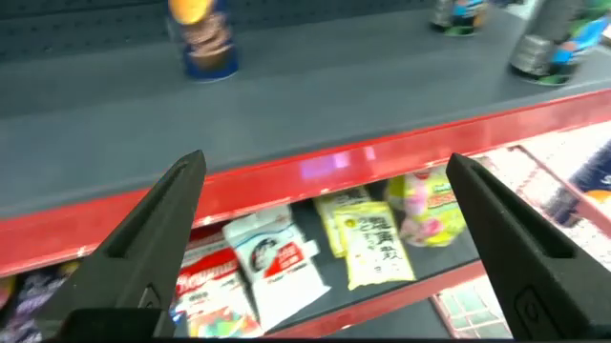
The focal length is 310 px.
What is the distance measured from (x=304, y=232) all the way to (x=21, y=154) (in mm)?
519

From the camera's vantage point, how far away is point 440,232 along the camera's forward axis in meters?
0.655

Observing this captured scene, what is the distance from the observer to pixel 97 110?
0.334 metres

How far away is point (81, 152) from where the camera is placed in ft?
0.920

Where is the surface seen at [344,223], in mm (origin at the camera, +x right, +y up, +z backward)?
(85, -103, -690)

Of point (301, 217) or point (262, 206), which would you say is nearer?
point (262, 206)

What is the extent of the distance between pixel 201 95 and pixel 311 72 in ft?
0.431

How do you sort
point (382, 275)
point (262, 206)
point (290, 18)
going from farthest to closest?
point (382, 275) → point (290, 18) → point (262, 206)

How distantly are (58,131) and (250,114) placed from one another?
189mm

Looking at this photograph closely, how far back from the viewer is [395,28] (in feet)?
1.603

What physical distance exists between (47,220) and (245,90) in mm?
216

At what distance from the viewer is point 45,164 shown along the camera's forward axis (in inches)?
10.65

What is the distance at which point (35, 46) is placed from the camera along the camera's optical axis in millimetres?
417

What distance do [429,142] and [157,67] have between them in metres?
0.345

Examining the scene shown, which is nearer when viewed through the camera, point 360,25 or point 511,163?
point 360,25

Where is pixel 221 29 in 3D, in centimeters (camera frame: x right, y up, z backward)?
(-8.9, 15.7, -33.1)

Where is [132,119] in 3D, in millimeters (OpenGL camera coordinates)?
(-176, 58, -318)

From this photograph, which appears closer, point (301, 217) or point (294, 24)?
point (294, 24)

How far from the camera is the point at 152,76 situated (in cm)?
38.4

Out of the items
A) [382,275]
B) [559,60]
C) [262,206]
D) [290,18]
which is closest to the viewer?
[262,206]

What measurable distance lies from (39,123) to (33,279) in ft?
1.552

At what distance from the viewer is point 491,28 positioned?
0.485 metres

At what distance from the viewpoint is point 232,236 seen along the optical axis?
0.637 metres
